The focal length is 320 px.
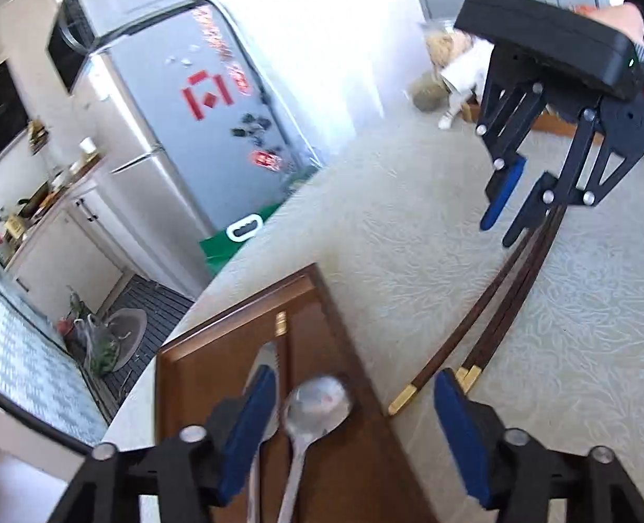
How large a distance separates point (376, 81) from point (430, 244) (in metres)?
0.85

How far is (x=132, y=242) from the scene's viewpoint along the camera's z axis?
1.14 meters

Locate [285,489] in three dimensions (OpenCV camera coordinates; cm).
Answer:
(-2.6, 13.8, 16.0)

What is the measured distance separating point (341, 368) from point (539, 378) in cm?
13.0

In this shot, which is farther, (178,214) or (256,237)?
(178,214)

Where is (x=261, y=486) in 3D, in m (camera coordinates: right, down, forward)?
(-0.042, 0.142, 0.167)

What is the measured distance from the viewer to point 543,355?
0.16 metres

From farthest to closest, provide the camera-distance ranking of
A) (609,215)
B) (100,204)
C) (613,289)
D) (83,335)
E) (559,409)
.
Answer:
1. (83,335)
2. (100,204)
3. (609,215)
4. (613,289)
5. (559,409)

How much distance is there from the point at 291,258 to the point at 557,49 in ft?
0.96

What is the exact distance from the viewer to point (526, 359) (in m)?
0.17

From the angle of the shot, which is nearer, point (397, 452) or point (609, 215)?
point (397, 452)

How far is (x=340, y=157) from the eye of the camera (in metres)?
0.46

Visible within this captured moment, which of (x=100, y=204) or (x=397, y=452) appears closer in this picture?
(x=397, y=452)

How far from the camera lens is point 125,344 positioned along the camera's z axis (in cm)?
135.3

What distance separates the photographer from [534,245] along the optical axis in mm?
220

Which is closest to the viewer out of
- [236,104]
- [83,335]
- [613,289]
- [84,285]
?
[613,289]

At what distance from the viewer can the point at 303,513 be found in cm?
14.5

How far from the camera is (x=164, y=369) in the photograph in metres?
0.26

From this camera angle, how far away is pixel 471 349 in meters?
0.19

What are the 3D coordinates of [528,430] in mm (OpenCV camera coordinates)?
(117, 95, 137)

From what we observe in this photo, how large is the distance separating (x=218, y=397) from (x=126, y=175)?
2.821 feet

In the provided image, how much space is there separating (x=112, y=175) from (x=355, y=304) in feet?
3.33

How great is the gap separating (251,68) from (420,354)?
0.92 m
